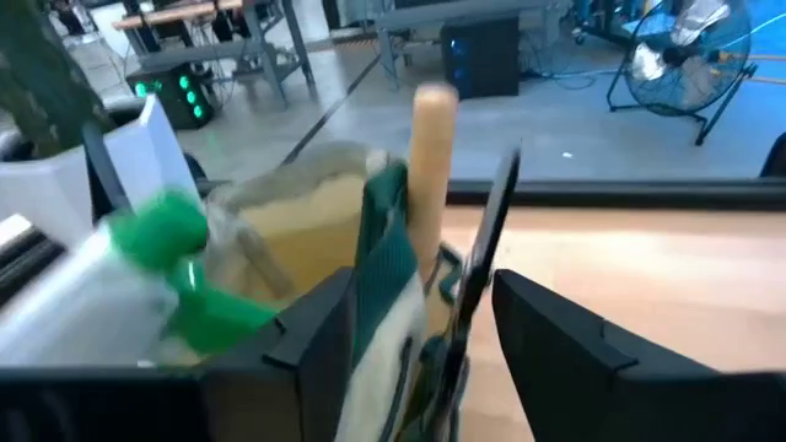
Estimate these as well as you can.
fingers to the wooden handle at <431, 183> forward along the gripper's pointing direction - 6.7 cm.
